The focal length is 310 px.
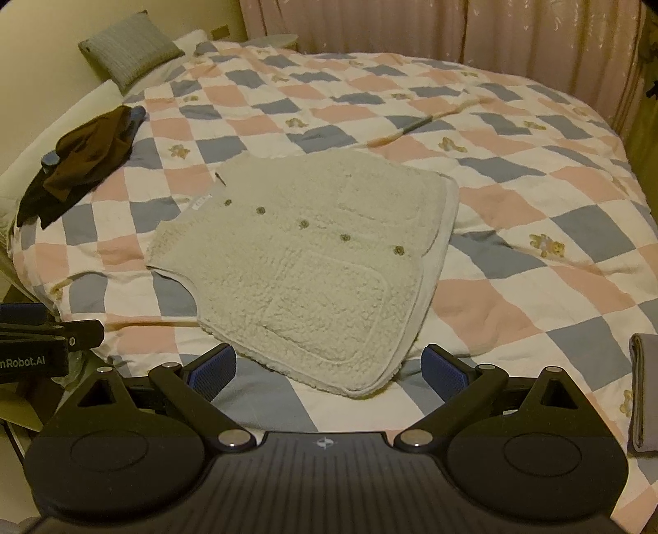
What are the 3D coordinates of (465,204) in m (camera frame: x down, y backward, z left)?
(-0.145, -0.554, -0.273)

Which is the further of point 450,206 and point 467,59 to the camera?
point 467,59

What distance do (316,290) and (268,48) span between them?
1356 millimetres

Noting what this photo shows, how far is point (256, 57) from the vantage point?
1103mm

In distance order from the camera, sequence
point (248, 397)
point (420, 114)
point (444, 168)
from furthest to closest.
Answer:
point (420, 114) > point (444, 168) > point (248, 397)

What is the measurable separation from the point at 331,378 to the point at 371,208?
1.031 feet

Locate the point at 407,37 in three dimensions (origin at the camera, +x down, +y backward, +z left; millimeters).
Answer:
(-1425, -1364, -469)

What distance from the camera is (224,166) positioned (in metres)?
0.707

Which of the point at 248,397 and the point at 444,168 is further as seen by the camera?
the point at 444,168

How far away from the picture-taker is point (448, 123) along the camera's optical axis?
725 millimetres

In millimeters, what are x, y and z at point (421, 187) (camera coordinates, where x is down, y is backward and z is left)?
(-178, -570, -185)

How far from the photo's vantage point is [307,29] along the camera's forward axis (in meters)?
1.542

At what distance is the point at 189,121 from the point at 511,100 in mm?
1112

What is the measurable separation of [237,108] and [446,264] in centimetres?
85.0

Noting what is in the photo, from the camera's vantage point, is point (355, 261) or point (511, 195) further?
point (511, 195)

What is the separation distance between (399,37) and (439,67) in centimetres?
75.2

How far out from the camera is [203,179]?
2.302 feet

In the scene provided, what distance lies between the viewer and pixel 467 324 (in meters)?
0.419

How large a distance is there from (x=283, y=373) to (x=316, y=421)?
0.081 m

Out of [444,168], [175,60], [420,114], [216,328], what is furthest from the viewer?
[175,60]

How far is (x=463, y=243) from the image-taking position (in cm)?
50.8

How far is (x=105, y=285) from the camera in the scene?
0.538 m

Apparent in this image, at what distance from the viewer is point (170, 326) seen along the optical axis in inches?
18.34
